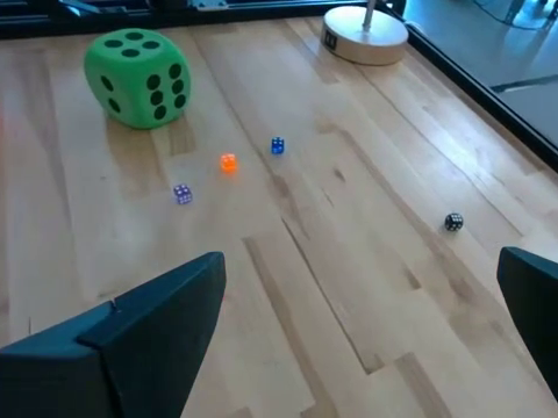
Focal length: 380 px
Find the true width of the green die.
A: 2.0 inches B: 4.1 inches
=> B
